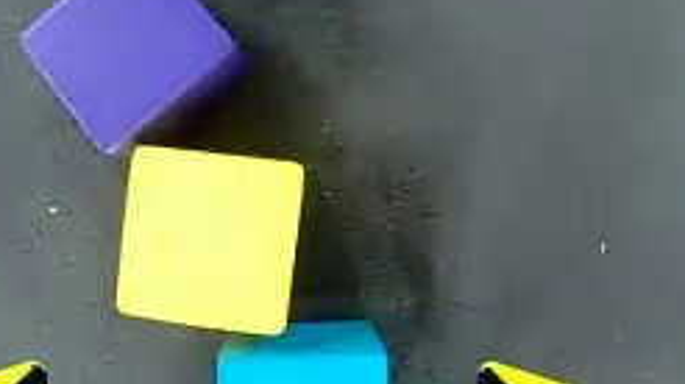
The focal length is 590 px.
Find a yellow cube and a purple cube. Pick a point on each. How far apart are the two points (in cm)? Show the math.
Yellow cube: at (213, 221), depth ~ 9.5 cm
Purple cube: at (126, 48), depth ~ 9.7 cm
Difference across the image ~ 3.3 cm
Depth difference = 9.7 - 9.5 = 0.2 cm
Total distance = sqrt(difference across the image**2 + depth difference**2) = sqrt(3.3**2 + 0.2**2) = 3.3 cm
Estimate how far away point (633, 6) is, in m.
0.12
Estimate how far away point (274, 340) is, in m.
0.11
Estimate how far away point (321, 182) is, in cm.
12.6
